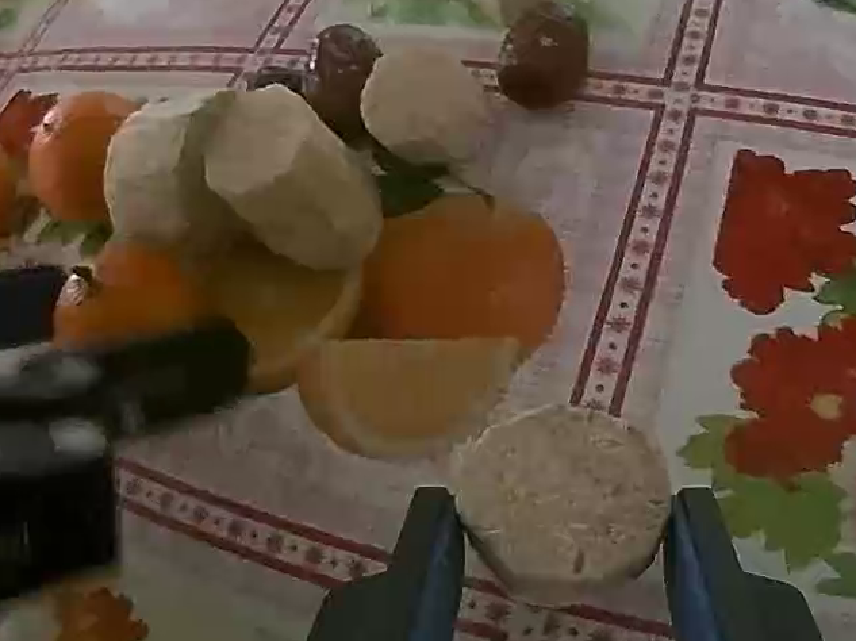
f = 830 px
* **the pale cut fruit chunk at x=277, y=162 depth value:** 15.5 centimetres
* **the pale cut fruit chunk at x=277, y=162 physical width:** 2.6 centimetres
